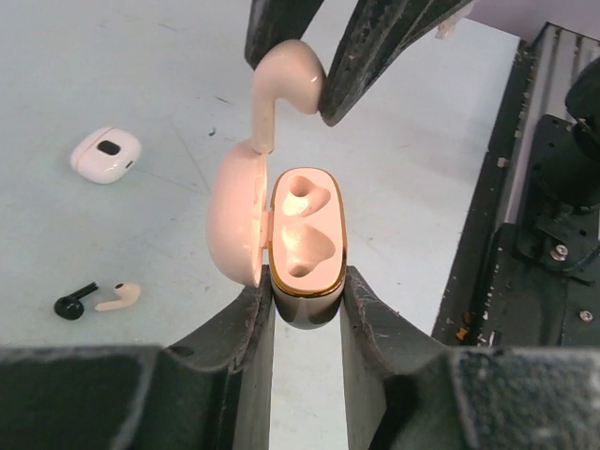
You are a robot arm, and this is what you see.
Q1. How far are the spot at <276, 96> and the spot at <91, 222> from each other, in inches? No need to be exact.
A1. Approximately 11 inches

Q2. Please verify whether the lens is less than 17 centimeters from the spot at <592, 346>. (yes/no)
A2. No

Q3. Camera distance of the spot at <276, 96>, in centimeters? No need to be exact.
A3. Approximately 10 centimeters

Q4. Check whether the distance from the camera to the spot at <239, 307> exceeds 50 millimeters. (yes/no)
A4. Yes

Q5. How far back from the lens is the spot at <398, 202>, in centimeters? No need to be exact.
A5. Approximately 37 centimeters

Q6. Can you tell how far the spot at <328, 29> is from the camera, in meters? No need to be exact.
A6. Approximately 0.50 meters

